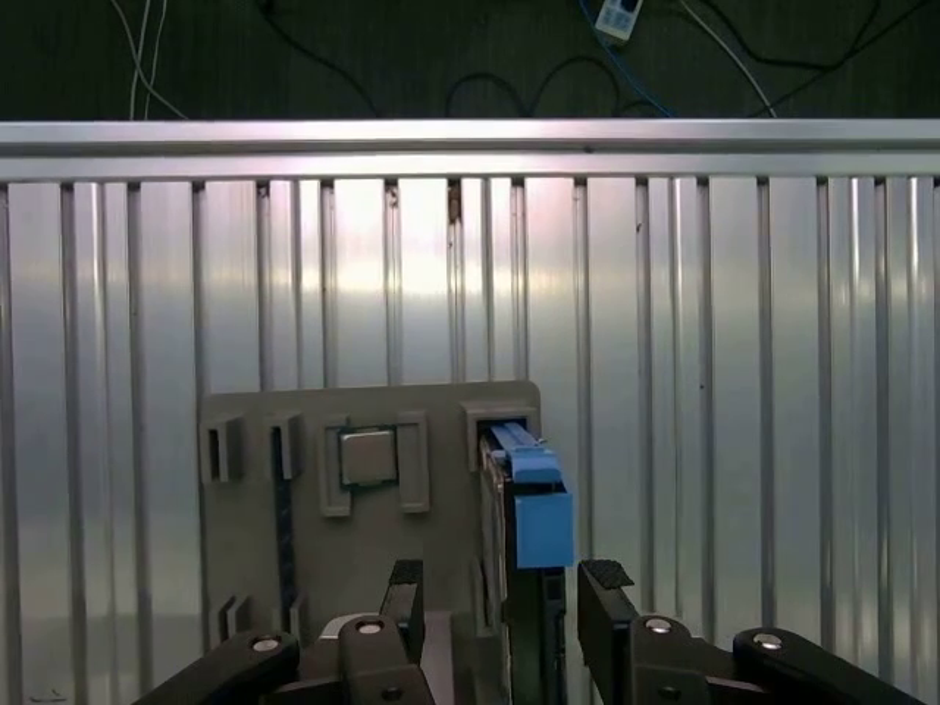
How wide does the small square chip at x=366, y=458 measure? Roughly is fine. 32 mm.
From the camera, how far is the disk at x=529, y=514? Roughly is fine. 209 mm.
What's the range from the camera to the small square chip at x=366, y=458? Roughly is fine. 348 mm.
